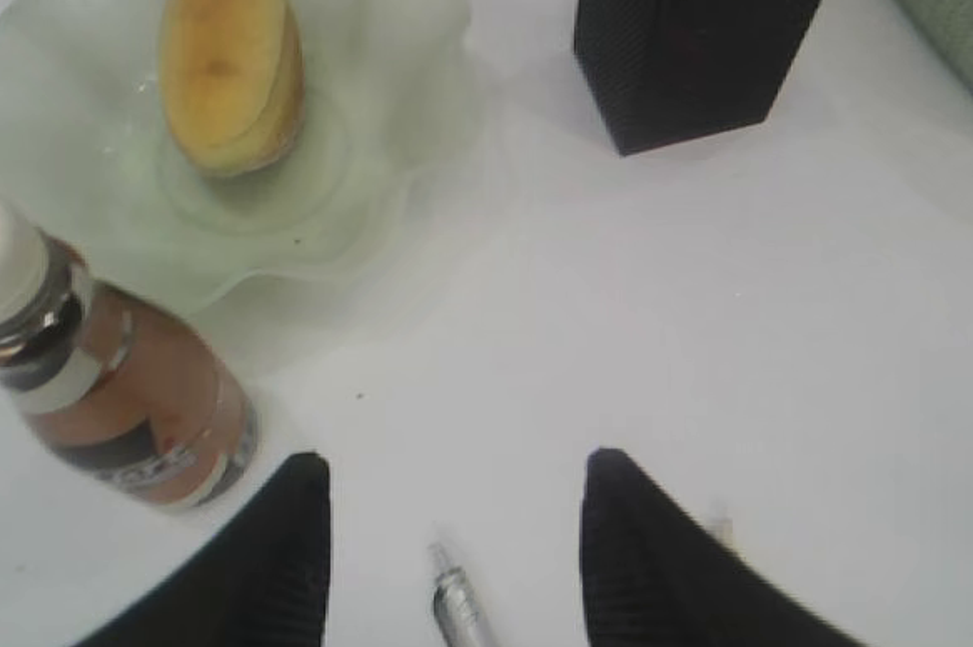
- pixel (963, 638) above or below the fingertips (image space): Below.
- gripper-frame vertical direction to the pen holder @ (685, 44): Up.
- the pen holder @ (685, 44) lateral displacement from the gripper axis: 9.0 cm to the right.
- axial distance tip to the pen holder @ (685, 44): 23.1 cm.
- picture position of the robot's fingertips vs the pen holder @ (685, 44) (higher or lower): Lower.
